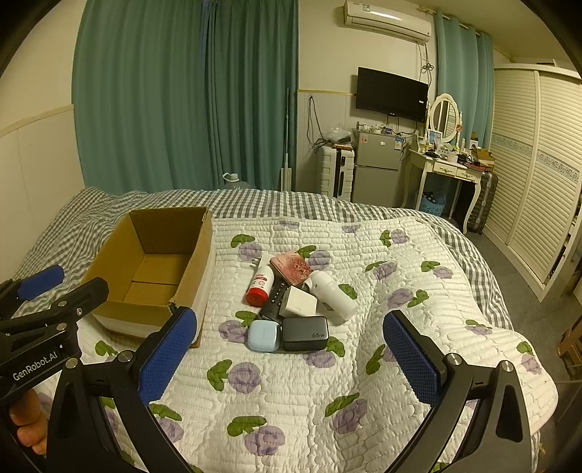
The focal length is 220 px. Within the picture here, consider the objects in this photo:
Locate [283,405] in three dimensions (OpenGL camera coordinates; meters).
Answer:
(-0.009, -0.198, -0.224)

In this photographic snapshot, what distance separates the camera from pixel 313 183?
2.286 m

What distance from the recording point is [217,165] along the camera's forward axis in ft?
7.379

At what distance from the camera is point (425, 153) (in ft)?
5.275

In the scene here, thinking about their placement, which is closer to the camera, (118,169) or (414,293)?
(414,293)

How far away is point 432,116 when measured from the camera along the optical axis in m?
1.618

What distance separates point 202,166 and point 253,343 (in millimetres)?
2156

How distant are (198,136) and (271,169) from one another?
845mm

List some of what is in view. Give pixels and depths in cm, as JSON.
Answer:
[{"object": "small fridge", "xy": [376, 170], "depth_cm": 176.9}, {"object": "suitcase", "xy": [336, 170], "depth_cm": 178.5}, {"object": "floral quilt", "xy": [291, 392], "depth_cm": 24.0}, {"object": "bed", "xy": [418, 254], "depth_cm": 40.9}]

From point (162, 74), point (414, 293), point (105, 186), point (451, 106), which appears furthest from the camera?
point (451, 106)

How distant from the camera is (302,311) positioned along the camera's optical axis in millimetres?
333

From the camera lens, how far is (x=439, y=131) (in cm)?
170.1

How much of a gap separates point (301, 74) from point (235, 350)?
89.85 inches

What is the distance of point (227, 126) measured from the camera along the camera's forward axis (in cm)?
205.1

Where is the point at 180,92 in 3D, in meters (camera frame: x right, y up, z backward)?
(-0.914, 1.262, -1.388)

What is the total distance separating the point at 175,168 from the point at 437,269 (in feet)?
6.033

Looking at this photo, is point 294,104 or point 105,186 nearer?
point 105,186

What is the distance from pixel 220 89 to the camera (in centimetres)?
182.6
